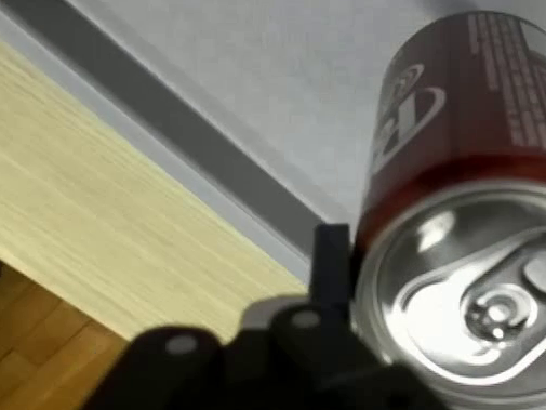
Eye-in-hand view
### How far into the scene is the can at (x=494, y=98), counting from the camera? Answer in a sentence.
In camera coordinates, the can at (x=494, y=98) has a depth of 16cm.

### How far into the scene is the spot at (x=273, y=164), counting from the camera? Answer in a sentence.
In camera coordinates, the spot at (x=273, y=164) has a depth of 31cm.

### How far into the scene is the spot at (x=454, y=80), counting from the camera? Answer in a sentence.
In camera coordinates, the spot at (x=454, y=80) has a depth of 17cm.

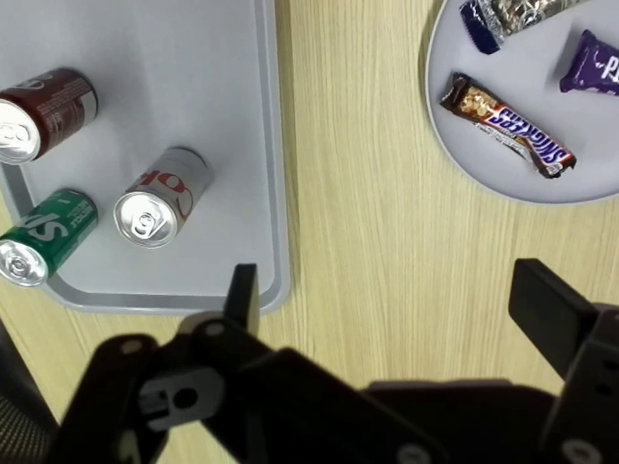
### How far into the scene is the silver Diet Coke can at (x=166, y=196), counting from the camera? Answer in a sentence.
In camera coordinates, the silver Diet Coke can at (x=166, y=196) has a depth of 39cm.

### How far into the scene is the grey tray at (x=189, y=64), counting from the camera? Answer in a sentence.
In camera coordinates, the grey tray at (x=189, y=64) has a depth of 43cm.

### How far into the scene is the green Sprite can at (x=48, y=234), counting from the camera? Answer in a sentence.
In camera coordinates, the green Sprite can at (x=48, y=234) has a depth of 43cm.

